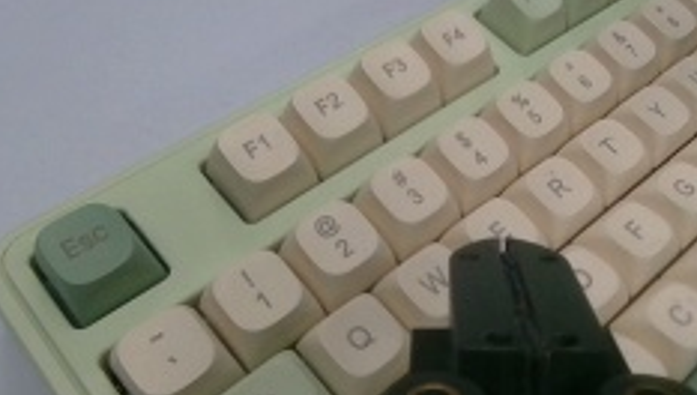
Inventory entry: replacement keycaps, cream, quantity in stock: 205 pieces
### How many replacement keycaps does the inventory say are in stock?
205 pieces

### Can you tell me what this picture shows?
A close-up of a pale green keyboard with mostly cream keys on a plain light surface, with a black gripper reaching in from the bottom edge.

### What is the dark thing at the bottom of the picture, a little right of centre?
It looks like the black gripper of the robot or hand-held device carrying the camera.

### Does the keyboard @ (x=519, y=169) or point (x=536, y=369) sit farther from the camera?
The keyboard @ (x=519, y=169).

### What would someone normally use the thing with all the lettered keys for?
Typing on a computer

